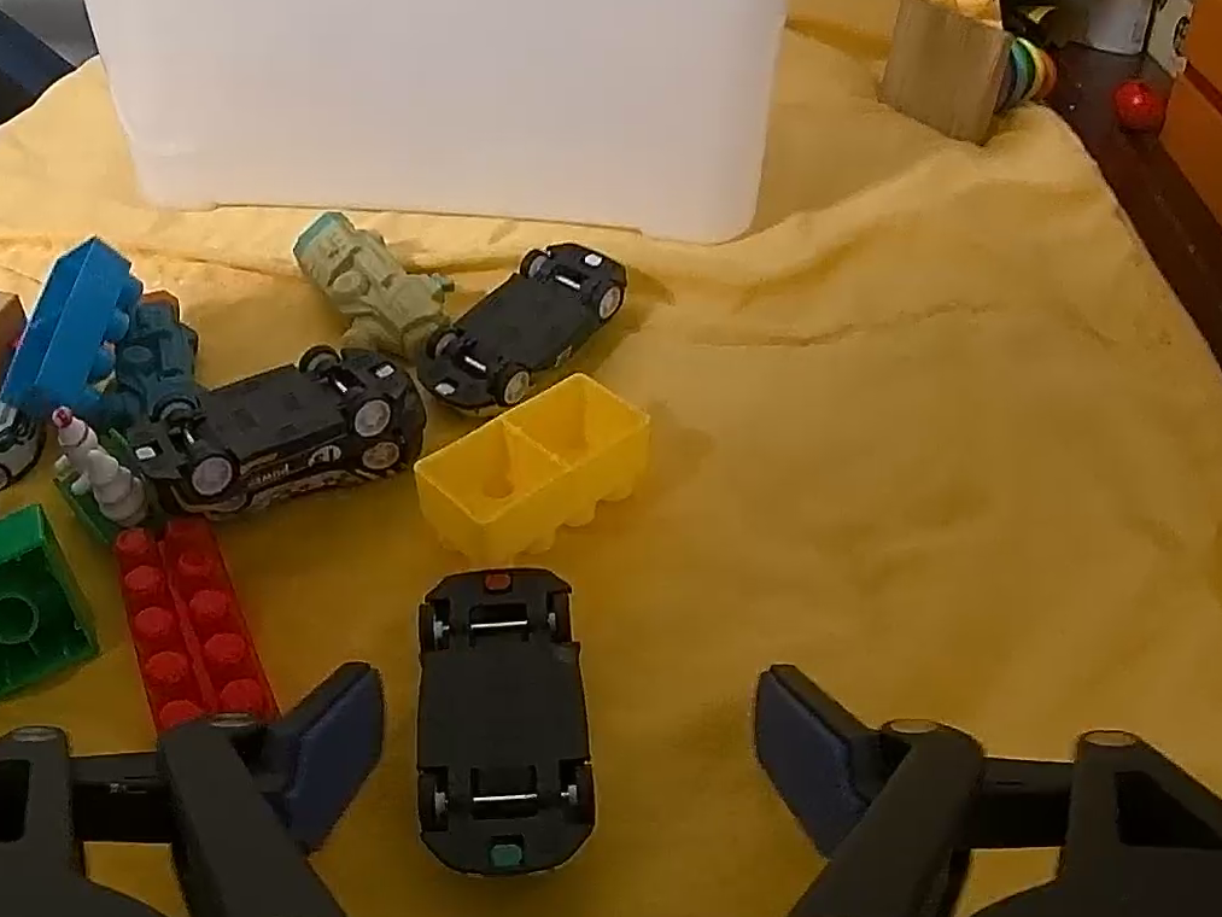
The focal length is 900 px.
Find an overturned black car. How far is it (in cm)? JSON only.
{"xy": [506, 723], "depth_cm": 15.6}
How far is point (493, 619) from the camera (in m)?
0.176
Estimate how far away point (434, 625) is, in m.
0.175
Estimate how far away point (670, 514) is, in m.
0.210
